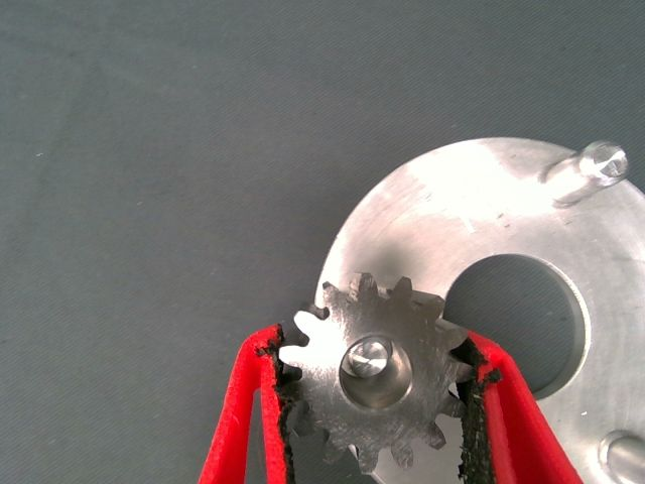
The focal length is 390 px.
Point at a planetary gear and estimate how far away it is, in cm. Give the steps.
Position in the image: (378, 378)
Endpoints: (307, 402), (465, 330)
Size in the image = sqrt((465 - 307)^2 + (402 - 330)^2) = 174 px
Physical size: about 3.6 cm
Depth = focal length * physical size / size in the image = 390 * 3.6 / 174 = 8.1 cm
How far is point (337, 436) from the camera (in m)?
0.08
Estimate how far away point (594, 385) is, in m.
0.13
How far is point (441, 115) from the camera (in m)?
0.15
